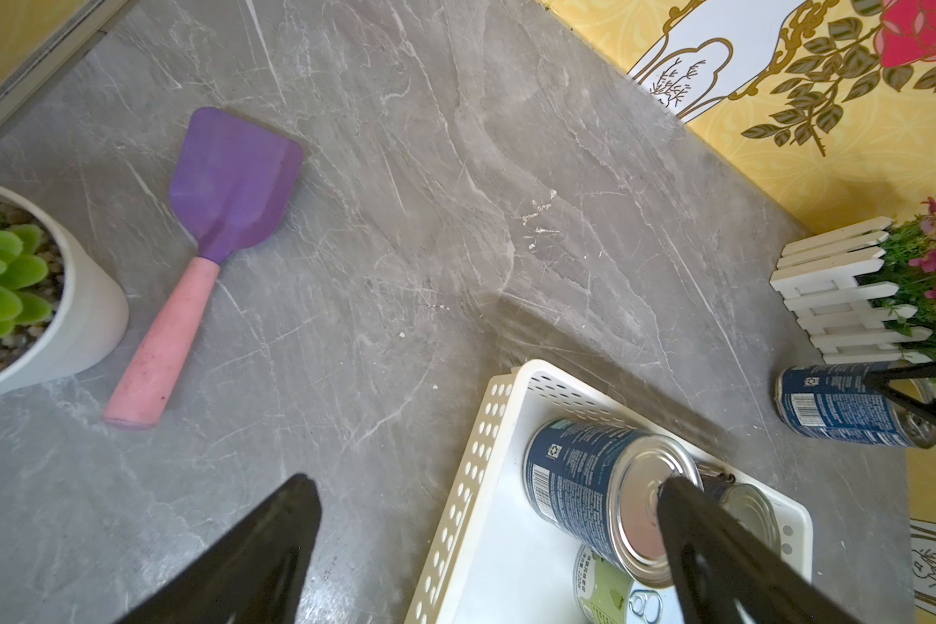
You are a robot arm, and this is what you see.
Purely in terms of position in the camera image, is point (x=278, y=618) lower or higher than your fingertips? lower
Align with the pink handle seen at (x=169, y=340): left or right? left
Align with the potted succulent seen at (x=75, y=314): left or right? left
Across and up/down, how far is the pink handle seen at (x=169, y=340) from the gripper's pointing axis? 19.3 centimetres to the left and 3.6 centimetres down
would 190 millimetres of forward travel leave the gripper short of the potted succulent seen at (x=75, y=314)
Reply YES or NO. NO
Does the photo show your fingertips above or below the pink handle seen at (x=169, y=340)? below
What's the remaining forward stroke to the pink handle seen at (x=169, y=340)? 12.2 centimetres
